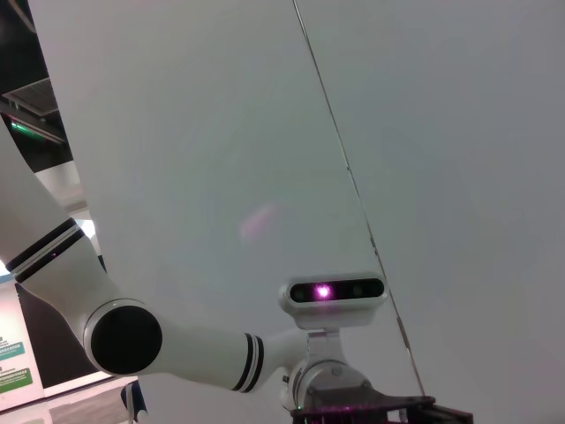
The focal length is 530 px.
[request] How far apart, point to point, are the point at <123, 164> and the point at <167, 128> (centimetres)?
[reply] 8.7
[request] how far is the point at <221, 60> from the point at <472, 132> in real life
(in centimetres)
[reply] 39.2
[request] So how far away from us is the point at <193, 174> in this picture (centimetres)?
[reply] 80.8
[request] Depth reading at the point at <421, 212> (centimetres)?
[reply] 78.0
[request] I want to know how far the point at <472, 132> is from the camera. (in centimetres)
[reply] 78.4
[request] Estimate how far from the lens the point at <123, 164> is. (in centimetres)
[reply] 81.8
